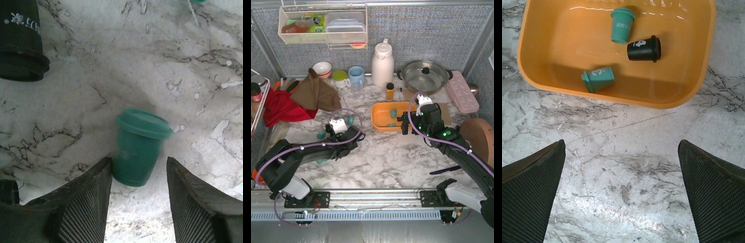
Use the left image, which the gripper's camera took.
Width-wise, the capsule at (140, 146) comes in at 3 centimeters.
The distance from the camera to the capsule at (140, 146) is 13 centimeters.
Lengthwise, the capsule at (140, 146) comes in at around 5 centimeters.
